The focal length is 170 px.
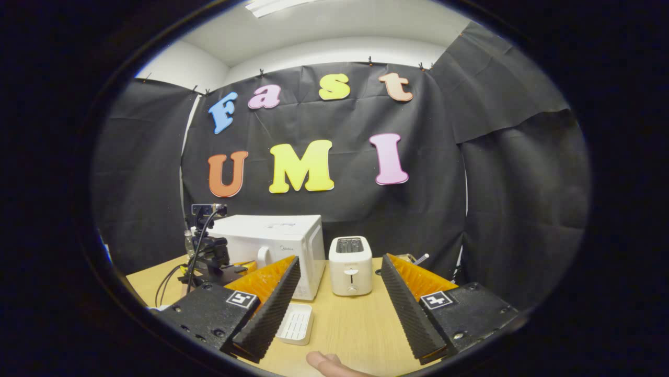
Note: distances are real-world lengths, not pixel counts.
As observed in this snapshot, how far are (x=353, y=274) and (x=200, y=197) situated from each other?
3.293ft

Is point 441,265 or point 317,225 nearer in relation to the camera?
point 317,225

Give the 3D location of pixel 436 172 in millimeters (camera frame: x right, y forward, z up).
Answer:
(522, 746, 118)

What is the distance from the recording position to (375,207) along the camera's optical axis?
796mm

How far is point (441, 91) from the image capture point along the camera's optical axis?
720mm

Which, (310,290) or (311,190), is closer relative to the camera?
(310,290)

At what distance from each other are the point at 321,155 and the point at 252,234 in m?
0.590

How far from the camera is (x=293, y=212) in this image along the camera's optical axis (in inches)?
33.37

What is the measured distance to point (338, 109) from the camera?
840mm

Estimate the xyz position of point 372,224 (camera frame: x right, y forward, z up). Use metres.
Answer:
(0.182, 0.797, -0.180)

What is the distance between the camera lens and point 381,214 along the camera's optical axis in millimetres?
792

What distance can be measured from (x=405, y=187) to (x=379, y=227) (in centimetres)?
26.1

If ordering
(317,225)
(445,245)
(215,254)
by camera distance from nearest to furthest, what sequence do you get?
(215,254) < (317,225) < (445,245)

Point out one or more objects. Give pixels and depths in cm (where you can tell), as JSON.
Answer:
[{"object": "toaster", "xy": [350, 265], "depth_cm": 41.1}, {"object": "white tray", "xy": [296, 324]}, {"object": "microwave", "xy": [277, 241], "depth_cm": 38.0}, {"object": "stand", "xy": [207, 246], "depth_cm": 25.7}]

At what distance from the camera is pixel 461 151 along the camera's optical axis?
27.47 inches

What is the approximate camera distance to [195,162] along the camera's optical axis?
78.6 cm

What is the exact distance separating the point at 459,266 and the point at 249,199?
4.372 feet

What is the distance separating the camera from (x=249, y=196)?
86.2 cm
